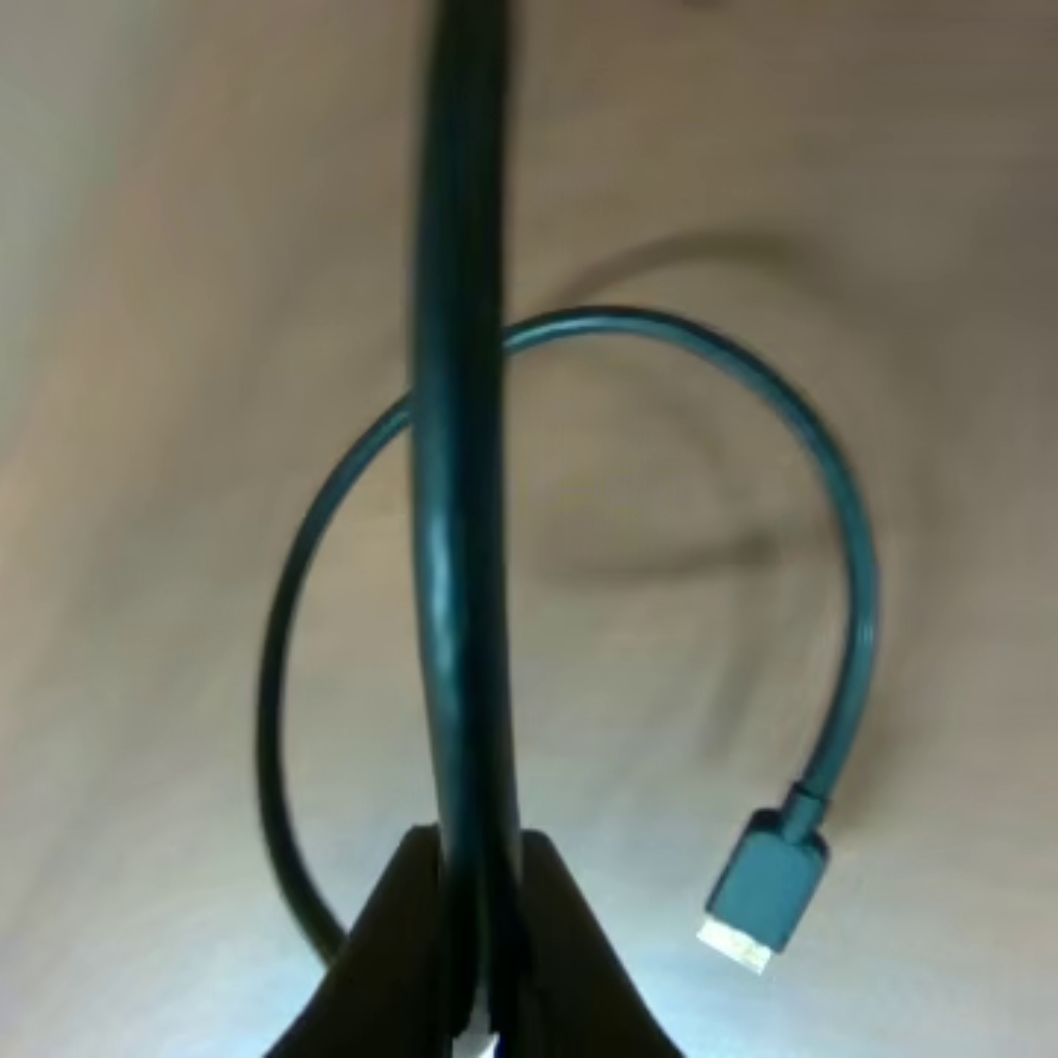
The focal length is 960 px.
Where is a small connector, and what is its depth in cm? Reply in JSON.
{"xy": [756, 900], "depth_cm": 19.2}
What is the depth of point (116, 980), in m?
0.28
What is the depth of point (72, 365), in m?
0.30
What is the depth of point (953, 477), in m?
0.18
